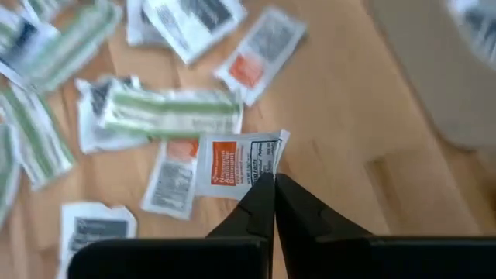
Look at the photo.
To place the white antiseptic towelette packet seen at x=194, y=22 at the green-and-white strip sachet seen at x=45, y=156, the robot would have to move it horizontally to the left in the image.
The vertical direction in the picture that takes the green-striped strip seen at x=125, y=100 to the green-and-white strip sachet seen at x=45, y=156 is down.
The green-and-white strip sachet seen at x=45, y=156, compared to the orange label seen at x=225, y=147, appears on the left side in the image.
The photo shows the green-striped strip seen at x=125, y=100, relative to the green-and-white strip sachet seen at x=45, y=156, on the right.
